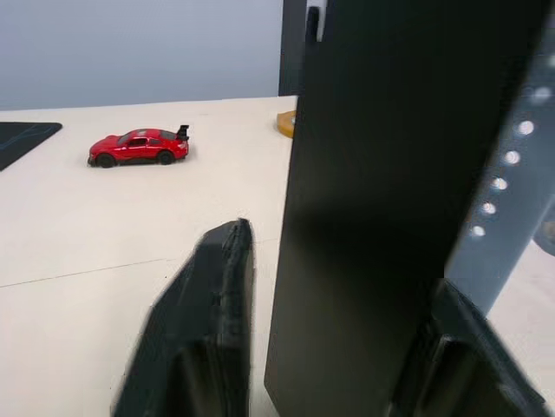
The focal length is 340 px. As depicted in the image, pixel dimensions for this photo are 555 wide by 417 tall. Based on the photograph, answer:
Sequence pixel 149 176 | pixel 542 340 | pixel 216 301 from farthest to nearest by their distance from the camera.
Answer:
pixel 149 176 > pixel 542 340 > pixel 216 301

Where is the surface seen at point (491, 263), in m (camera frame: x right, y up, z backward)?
(0.049, -0.013, -0.076)

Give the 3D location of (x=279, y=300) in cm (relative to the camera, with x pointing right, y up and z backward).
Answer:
(0.2, -2.9, -10.6)

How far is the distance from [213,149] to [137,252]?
0.624 ft

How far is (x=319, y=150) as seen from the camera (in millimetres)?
77

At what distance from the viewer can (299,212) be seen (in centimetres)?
8.8

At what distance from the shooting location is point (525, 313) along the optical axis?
197mm

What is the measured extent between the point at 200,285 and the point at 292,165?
0.039m

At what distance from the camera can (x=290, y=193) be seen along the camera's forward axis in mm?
89

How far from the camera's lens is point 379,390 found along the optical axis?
0.075 meters

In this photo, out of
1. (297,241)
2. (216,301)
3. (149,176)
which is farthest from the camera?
(149,176)

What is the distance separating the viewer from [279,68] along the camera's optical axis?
718 millimetres

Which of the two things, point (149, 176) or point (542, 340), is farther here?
point (149, 176)

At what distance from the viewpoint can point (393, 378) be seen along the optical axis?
7.1cm

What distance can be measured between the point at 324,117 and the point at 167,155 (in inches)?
12.22

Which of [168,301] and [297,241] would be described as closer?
[168,301]

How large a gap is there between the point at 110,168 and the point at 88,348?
0.222 metres

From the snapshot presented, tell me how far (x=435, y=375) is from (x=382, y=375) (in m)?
0.013

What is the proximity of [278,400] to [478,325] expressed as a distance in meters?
0.088

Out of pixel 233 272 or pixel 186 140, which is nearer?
pixel 233 272

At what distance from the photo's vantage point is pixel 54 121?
47.0cm

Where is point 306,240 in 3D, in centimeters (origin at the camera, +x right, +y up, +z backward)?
(0.8, -0.8, -8.8)

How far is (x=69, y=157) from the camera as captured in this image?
36.7 centimetres
